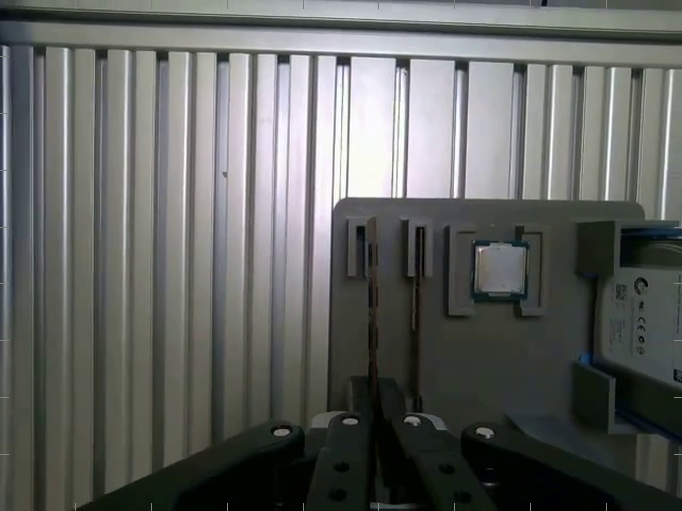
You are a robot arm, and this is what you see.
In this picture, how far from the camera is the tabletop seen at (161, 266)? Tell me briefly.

278 millimeters.

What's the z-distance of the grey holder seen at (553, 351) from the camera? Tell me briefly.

About 277 millimeters from the camera.

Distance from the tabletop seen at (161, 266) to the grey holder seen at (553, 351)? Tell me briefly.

Estimated: 266 millimeters.

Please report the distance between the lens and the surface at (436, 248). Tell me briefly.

271 millimeters, roughly.

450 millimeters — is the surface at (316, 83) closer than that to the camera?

Yes

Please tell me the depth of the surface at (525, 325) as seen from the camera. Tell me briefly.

That's 277 millimeters.

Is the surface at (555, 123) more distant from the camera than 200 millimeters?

Yes

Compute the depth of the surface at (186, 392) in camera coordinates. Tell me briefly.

Somewhere near 281 millimeters.

